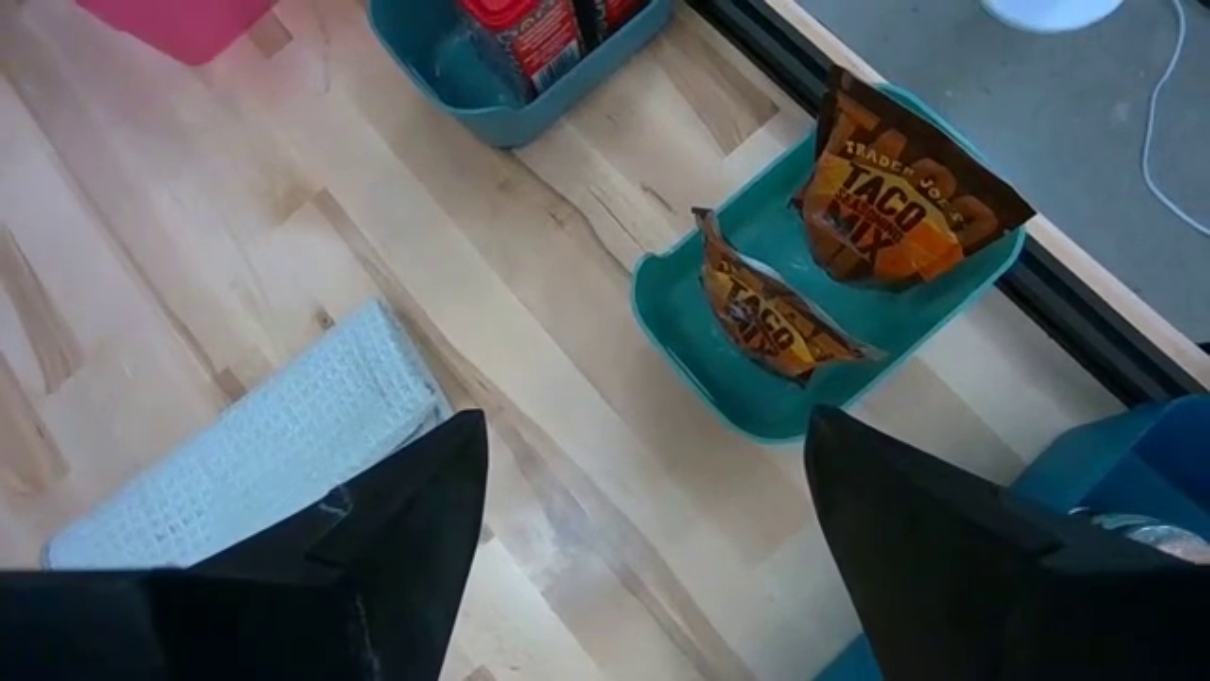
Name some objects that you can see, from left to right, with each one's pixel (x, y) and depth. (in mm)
- light blue folded cloth: [365, 390]; 309 mm
- blue plastic bin: [430, 40]; 350 mm
- teal plastic bin: [668, 299]; 318 mm
- taco seasoning packet: [776, 328]; 236 mm
- taco seasoning packet: [891, 199]; 237 mm
- blue plastic bin: [1150, 460]; 275 mm

